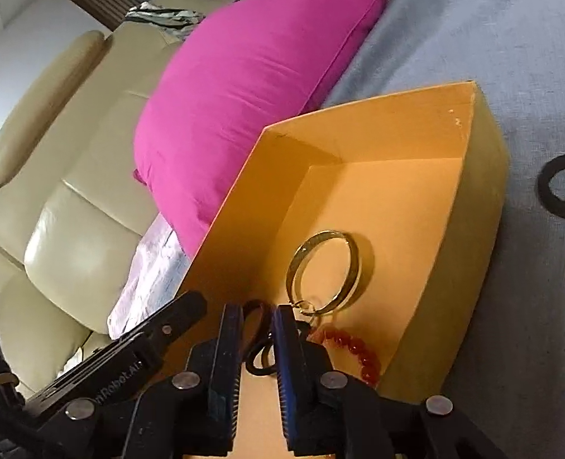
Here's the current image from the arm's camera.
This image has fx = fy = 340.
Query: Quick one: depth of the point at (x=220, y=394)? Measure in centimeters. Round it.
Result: 7 centimeters, roughly.
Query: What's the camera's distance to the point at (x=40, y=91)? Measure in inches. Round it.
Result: The depth is 24 inches.
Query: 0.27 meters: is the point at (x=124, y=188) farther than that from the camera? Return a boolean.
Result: True
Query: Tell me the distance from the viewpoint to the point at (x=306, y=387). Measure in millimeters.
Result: The camera is 75 millimeters from the point at (x=306, y=387).
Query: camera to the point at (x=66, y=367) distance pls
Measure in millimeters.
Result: Depth: 613 millimeters.
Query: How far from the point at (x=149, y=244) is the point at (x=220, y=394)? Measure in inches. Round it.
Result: About 21 inches, straight-line.
